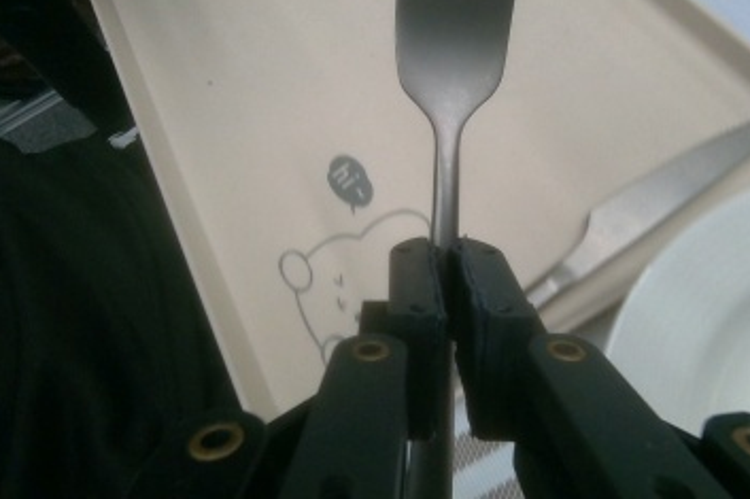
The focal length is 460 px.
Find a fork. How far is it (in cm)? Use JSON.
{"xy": [453, 22], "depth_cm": 9.4}
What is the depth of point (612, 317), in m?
0.184
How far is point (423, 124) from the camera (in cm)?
23.5
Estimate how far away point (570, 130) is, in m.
0.218
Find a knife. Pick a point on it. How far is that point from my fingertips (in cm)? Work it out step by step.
Where the fingertips would meet: pixel (437, 271), depth ~ 11.2 cm
Knife: pixel (653, 198), depth ~ 19.9 cm
Forward = object depth - fingertip depth = 19.9 - 11.2 = 8.7 cm
Right of the fingertips ~ 10.0 cm
Down from the fingertips ~ -2.6 cm
Total distance = sqrt(forward**2 + right**2 + down**2) = sqrt(8.7**2 + 10.0**2 + (-2.6)**2) = 13.5 cm
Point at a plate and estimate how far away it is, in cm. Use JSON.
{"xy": [731, 340], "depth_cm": 16.1}
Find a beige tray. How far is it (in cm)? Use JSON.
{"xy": [264, 92], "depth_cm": 26.1}
